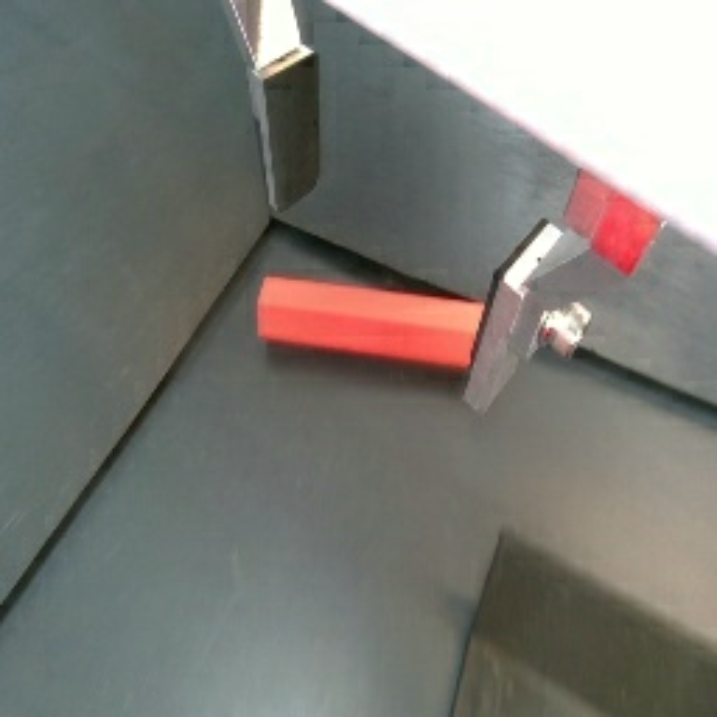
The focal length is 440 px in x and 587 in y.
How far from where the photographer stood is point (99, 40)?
262 mm

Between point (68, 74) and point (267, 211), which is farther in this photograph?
point (267, 211)

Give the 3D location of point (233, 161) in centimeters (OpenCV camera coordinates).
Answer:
(-8.4, -10.9, 31.7)

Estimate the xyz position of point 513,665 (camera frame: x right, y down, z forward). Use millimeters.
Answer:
(73, 102, 194)

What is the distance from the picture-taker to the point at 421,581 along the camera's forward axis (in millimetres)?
219

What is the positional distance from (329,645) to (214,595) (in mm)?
61

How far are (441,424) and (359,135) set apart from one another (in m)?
0.16

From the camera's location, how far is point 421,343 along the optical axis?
10.23 inches

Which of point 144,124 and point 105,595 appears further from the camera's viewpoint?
point 144,124

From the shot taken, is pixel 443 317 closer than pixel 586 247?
No

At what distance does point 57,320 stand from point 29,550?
90mm

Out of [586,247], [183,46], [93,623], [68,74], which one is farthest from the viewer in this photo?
[183,46]

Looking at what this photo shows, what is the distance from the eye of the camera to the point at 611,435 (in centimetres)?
25.3

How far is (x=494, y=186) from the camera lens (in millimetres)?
281

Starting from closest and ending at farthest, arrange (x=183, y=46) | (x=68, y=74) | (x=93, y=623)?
1. (x=93, y=623)
2. (x=68, y=74)
3. (x=183, y=46)

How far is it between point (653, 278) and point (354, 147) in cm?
19.9

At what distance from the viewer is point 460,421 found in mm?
260

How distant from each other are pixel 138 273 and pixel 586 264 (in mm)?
250

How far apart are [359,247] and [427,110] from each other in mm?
82

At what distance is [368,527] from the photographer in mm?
232

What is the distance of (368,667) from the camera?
0.662ft

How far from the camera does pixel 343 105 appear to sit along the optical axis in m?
0.31

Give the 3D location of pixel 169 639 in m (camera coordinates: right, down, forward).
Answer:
(-0.087, 0.101, 0.209)
